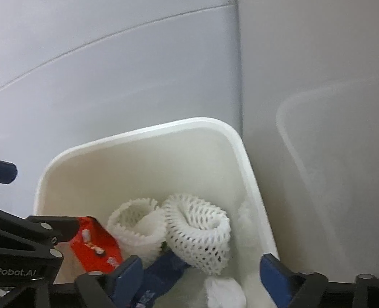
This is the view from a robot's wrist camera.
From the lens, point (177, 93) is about 25 cm away.
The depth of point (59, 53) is 19 cm.
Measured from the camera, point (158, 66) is 22 cm away.
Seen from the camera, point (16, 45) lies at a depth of 17 cm.
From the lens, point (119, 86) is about 23 cm away.
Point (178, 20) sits 19 cm from the camera.
